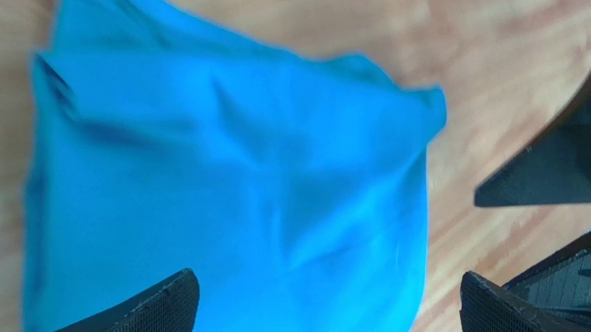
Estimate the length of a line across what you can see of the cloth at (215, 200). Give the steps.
Physical span ~ 26.6 cm
Edges: (34, 147), (424, 263)
Span in the image = sqrt((424 - 34)**2 + (263 - 147)**2) = 407 px
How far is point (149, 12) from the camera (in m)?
0.23
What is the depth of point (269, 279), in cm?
27.7
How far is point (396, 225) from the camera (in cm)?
33.9
